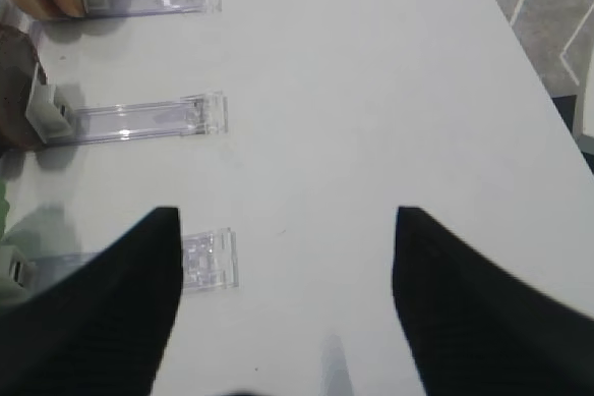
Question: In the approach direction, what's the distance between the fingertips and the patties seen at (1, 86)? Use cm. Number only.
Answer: 17.7

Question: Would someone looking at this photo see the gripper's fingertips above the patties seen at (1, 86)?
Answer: no

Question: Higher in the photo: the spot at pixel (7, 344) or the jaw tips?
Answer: the jaw tips

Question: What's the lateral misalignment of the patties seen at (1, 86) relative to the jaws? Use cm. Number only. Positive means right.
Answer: -16.2

